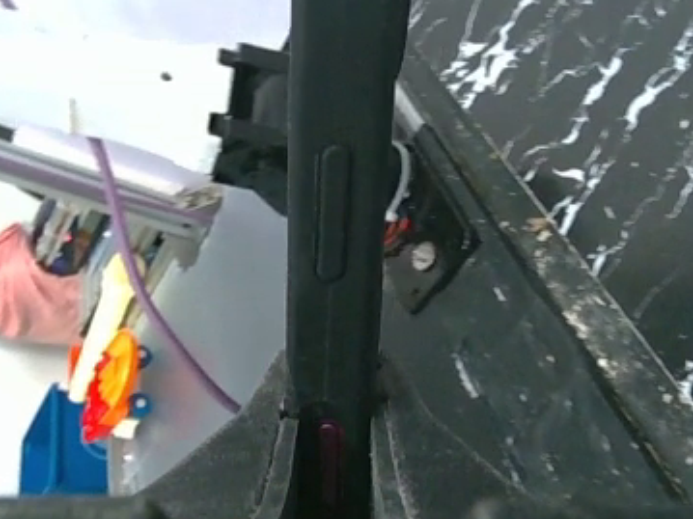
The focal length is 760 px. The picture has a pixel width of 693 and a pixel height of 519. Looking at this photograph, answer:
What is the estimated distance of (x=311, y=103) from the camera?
83 millimetres

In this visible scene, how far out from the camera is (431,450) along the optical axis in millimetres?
93

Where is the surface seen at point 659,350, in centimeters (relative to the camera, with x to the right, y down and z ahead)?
(13.9, 4.1, 33.6)

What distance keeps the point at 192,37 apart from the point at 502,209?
1.417ft

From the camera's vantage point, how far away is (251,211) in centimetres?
75.7

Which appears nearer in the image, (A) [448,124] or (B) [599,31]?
(B) [599,31]

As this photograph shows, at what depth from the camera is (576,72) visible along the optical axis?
16.86 inches

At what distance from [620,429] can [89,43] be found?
348 millimetres

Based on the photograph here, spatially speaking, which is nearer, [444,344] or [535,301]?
[535,301]

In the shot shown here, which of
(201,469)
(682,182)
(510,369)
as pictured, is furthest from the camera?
(510,369)

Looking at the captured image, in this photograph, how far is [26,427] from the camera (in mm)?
2574

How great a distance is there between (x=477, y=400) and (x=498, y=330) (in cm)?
4.1

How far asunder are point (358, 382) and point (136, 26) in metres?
0.70

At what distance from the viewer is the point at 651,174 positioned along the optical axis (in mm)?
367

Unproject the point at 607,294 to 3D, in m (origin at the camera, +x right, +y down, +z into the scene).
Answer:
(0.128, 0.017, 0.371)

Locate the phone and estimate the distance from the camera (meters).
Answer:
[350, 85], 0.082 meters

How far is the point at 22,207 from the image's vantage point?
1394mm

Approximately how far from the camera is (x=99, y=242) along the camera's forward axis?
108.5 centimetres
